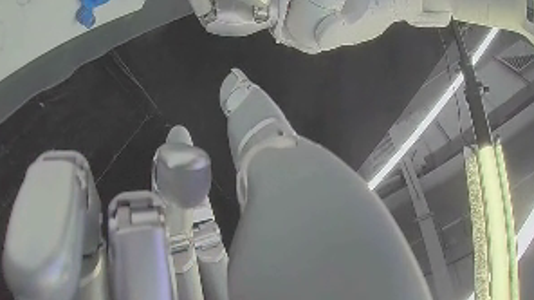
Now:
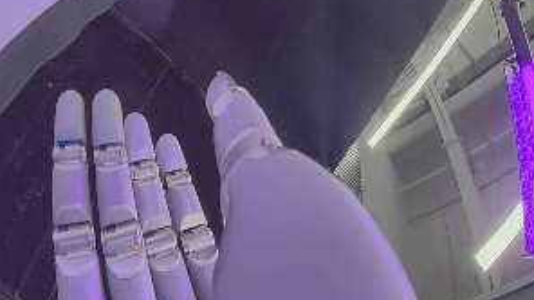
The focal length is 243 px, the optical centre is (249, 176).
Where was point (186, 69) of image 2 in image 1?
[170, 119]
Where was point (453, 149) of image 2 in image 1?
[425, 224]
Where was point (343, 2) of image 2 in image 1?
[323, 78]
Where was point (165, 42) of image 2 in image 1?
[153, 90]
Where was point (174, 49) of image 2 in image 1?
[160, 98]
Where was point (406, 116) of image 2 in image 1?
[382, 189]
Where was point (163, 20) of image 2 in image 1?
[153, 69]
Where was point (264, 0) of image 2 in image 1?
[248, 67]
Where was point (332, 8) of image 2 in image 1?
[312, 82]
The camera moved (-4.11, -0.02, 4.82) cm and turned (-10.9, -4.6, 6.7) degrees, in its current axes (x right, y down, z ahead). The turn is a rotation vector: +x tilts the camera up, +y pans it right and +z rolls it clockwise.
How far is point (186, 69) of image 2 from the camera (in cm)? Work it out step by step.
Match in image 1: (170, 119)
Lens distortion: too large to triangulate
Depth by eye ≈ 101.3 cm
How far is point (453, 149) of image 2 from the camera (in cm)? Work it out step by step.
Match in image 1: (425, 224)
Lens distortion: too large to triangulate
Depth by eye ≈ 188.6 cm
